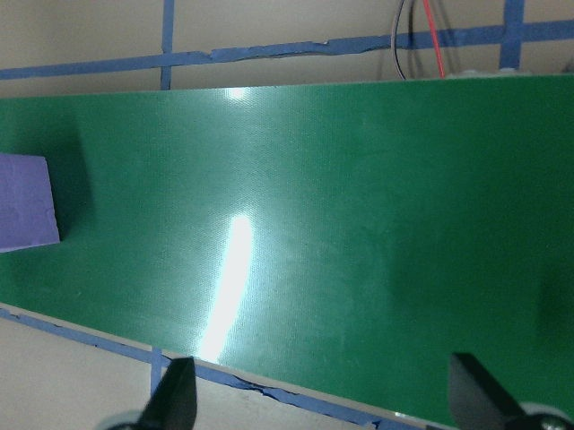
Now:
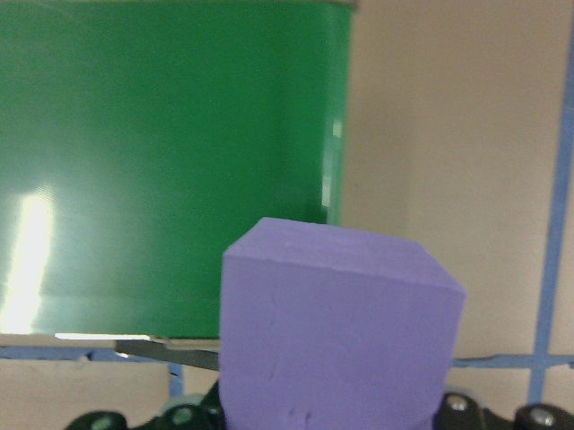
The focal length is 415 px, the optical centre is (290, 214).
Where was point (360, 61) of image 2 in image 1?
out of view
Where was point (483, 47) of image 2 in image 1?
out of view
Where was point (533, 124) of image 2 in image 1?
out of view
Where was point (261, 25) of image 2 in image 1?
out of view
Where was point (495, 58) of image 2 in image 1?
out of view
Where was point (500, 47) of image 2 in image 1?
out of view
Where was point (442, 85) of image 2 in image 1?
out of view
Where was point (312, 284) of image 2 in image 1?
out of view
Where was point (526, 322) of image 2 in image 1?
out of view
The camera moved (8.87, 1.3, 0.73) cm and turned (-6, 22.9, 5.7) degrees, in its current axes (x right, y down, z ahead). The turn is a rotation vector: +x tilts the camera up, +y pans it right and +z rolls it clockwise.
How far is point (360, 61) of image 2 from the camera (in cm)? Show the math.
Same point in image 1: out of view, so can't triangulate
Estimated depth ≈ 24.0 cm
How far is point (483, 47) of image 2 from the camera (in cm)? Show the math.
Same point in image 1: out of view, so can't triangulate
Estimated depth ≈ 23.8 cm
